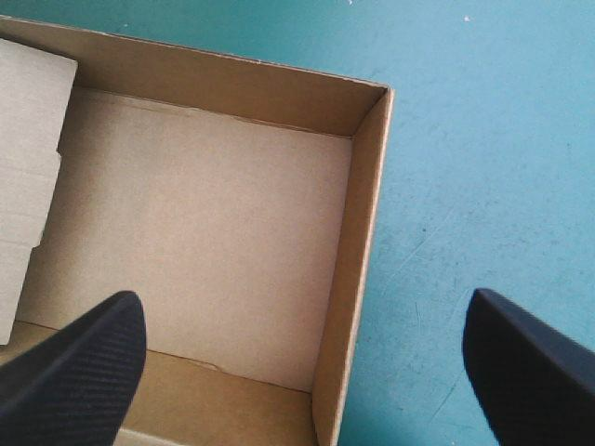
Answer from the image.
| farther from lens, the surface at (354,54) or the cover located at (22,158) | The surface at (354,54) |
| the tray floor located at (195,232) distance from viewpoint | 332 millimeters |
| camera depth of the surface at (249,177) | 335 millimeters |
